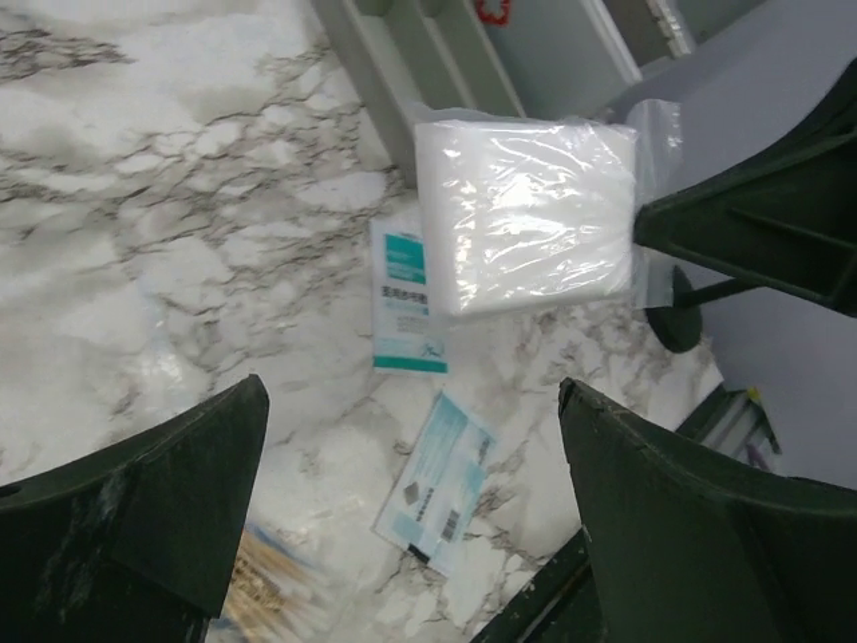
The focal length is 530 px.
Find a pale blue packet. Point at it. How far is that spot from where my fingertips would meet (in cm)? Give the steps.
Where the fingertips would meet: pixel (409, 394), depth: about 14.9 cm
Pale blue packet: pixel (426, 515), depth: about 31.7 cm
Ahead = object depth - fingertip depth = 31.7 - 14.9 = 16.8 cm
Right of the fingertips: about 0.3 cm
Down from the fingertips: about 9.4 cm
Distance = sqrt(ahead^2 + right^2 + down^2) = sqrt(16.8^2 + 0.3^2 + 9.4^2) = 19.3 cm
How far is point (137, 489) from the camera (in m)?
0.085
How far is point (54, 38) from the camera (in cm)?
25.5
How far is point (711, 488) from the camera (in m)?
0.073
